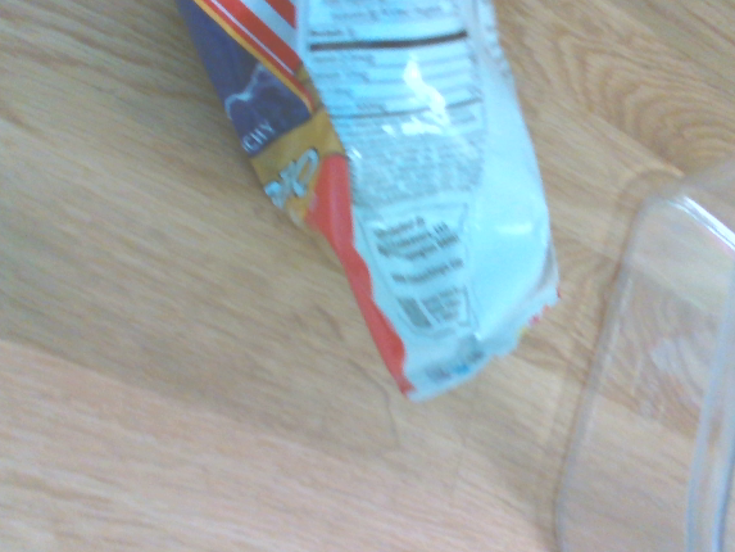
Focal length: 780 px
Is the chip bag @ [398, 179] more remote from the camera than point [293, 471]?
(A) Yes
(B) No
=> (B)
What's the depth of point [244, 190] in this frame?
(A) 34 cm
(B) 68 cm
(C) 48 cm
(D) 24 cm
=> (D)
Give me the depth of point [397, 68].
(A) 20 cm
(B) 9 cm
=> (A)
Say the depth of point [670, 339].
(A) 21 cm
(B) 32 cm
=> (B)
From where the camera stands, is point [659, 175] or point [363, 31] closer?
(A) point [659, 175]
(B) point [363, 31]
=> (B)
